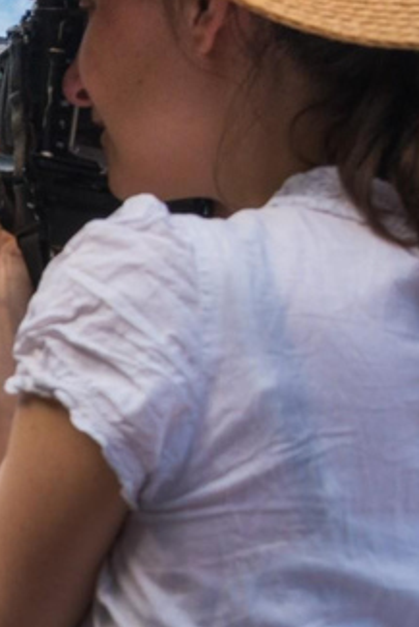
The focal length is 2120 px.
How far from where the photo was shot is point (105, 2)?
1267 mm

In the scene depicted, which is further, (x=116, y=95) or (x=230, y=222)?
(x=116, y=95)

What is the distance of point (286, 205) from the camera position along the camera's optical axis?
110cm

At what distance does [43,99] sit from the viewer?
1.52 meters

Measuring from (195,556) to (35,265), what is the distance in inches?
17.7

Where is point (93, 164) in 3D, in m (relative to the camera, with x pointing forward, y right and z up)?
(1.50, -0.08, 0.11)

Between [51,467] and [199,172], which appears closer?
[51,467]

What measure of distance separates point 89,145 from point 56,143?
0.08 ft

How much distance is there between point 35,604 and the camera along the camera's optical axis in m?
1.02

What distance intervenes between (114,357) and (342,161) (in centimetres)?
21

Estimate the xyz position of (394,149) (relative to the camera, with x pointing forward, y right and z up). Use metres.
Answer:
(1.12, 0.10, 0.09)

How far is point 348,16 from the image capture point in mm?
1128

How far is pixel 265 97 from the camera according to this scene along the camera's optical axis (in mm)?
1183

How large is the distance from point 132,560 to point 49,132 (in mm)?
552

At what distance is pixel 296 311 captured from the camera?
3.30ft

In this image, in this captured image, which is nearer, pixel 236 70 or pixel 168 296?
pixel 168 296

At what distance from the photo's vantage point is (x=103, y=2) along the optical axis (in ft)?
4.17

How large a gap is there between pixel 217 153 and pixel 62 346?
0.80 ft

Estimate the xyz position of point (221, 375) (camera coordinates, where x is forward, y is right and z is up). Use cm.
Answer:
(99, 1, -3)

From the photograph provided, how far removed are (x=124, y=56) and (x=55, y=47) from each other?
10.8 inches

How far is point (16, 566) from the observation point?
101 centimetres
